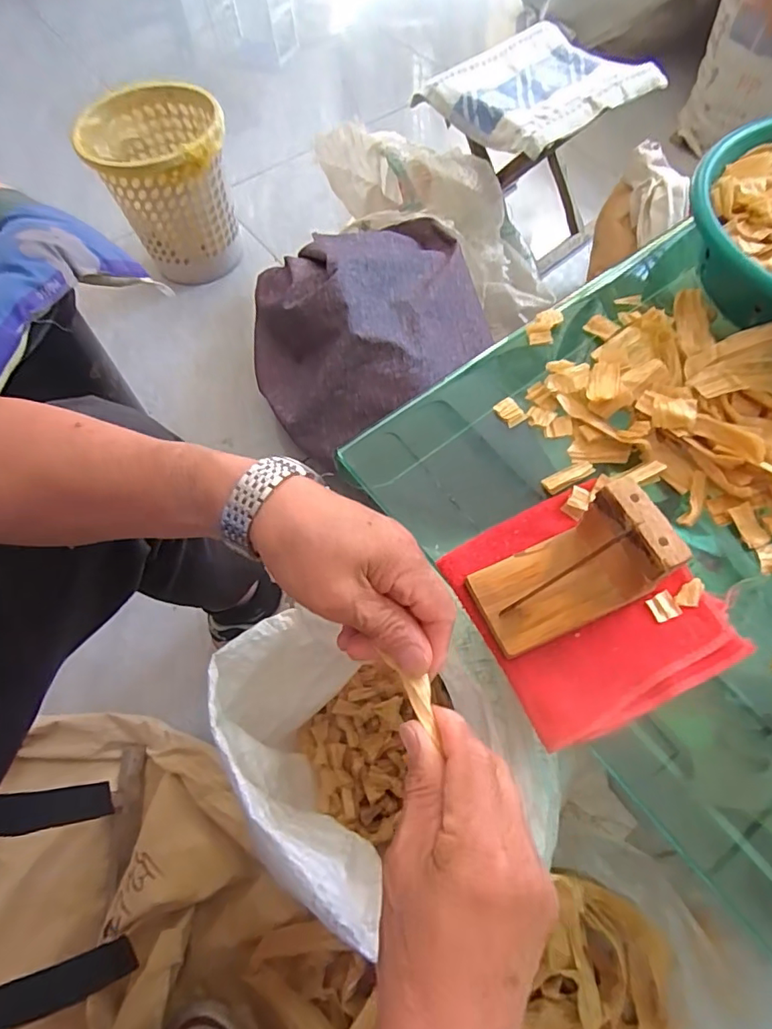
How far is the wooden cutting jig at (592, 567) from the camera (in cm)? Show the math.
Edge pixels: (490, 632), (663, 514)
Real size ≈ 13.1 cm
Size in the image = √((663 − 490)² + (632 − 514)²) = 209 px
Focal length ≈ 530 px
Distance from the camera = focal length × real size ÷ size in the image = 530 × 13.1 ÷ 209 = 33.2 cm
